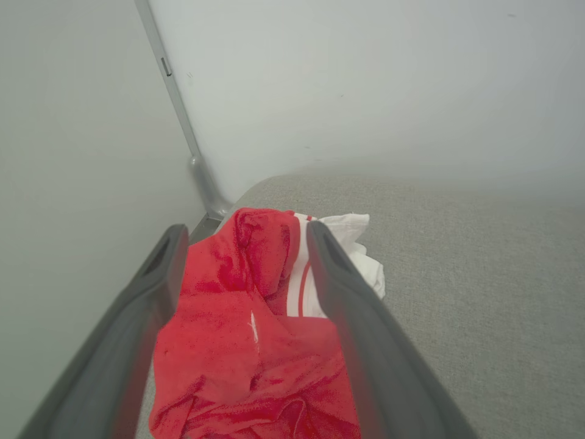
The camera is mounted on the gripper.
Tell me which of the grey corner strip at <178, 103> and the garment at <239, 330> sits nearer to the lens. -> The garment
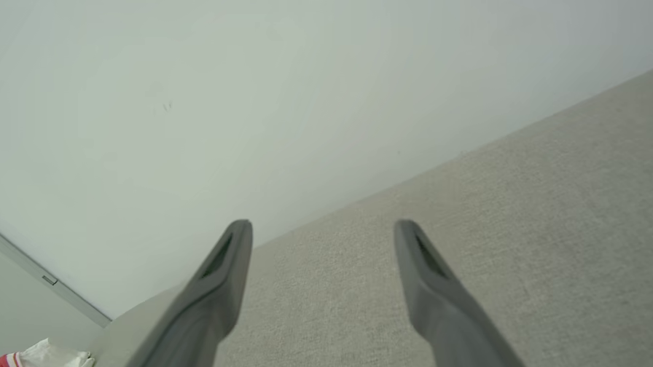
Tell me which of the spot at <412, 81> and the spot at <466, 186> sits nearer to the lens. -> The spot at <466, 186>
